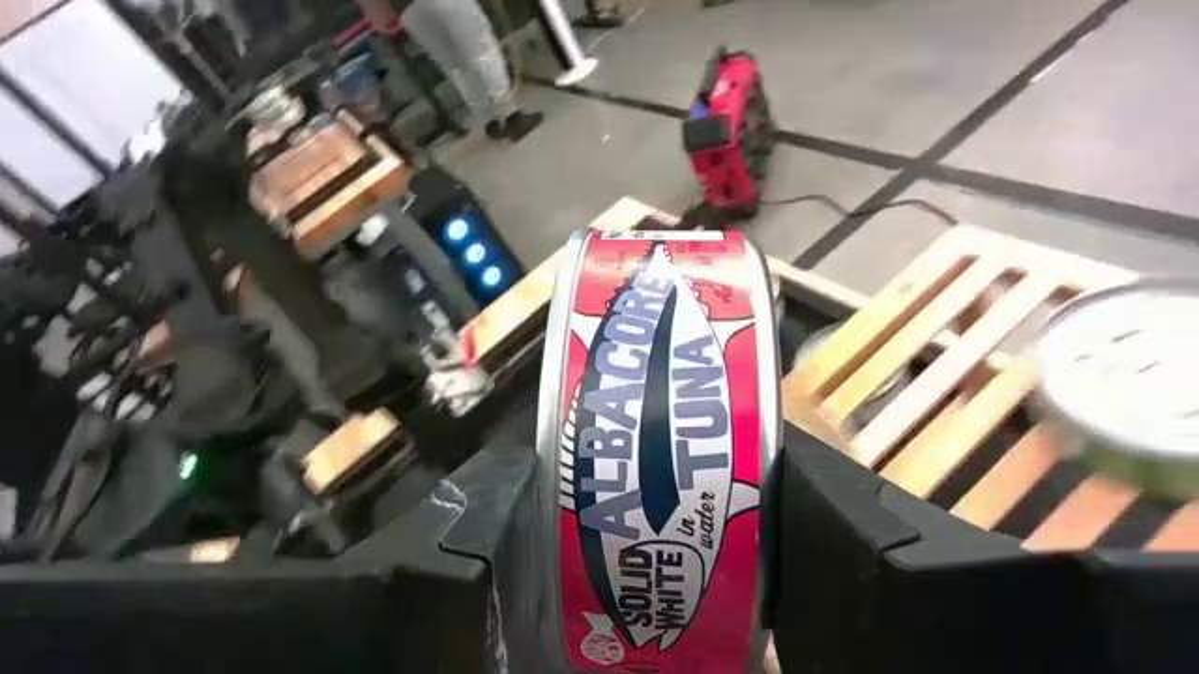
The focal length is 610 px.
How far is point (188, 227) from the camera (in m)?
0.456
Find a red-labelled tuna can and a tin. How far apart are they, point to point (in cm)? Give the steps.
Red-labelled tuna can: pixel (660, 366), depth ≈ 8.5 cm
Tin: pixel (1117, 339), depth ≈ 24.4 cm
Difference across the image ≈ 20.2 cm
Depth difference = 24.4 − 8.5 = 15.9 cm
Distance = √(difference across the image² + depth difference²) = √(20.2² + 15.9²) = 25.7 cm
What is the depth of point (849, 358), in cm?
33.5
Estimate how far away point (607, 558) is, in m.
0.084
